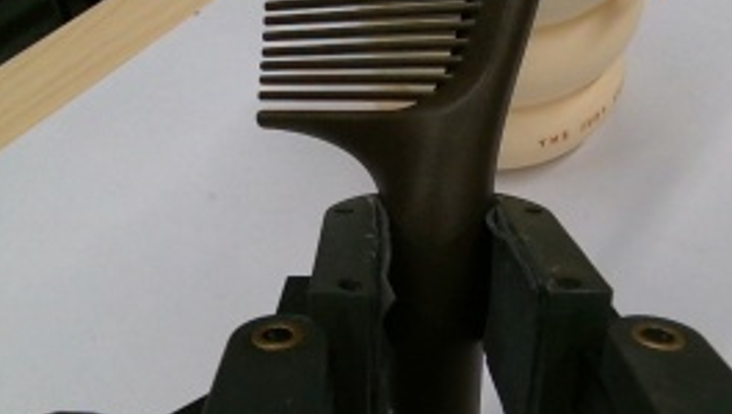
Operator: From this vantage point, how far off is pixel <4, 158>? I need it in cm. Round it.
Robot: 29 centimetres
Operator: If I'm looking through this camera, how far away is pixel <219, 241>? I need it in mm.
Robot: 239 millimetres
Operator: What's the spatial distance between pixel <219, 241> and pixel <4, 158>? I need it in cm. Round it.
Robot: 13 centimetres
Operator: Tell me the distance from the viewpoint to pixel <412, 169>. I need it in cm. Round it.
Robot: 10 centimetres
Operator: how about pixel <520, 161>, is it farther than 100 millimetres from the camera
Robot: yes
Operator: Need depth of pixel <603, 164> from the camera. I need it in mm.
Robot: 235 millimetres
